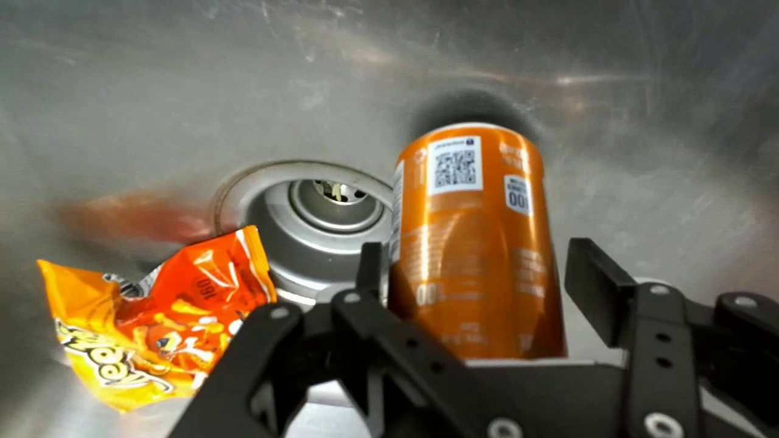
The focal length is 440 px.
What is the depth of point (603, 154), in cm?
17.4
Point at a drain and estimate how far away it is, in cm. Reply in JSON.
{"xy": [314, 204], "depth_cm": 28.0}
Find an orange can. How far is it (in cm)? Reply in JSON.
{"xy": [475, 286], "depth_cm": 13.0}
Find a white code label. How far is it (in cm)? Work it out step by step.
Location: (453, 152)
Edges: (427, 167), (481, 163)
Size in pixels = sqrt((481 - 427)^2 + (167 - 163)^2) = 54 px
Actual size ≈ 1.8 cm
Distance from the camera = focal length * actual size / size in pixels = 440 * 1.8 / 54 = 14.7 cm
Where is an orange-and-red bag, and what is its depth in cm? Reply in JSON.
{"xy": [147, 330], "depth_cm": 22.3}
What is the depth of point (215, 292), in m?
0.235
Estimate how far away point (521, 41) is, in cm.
14.7
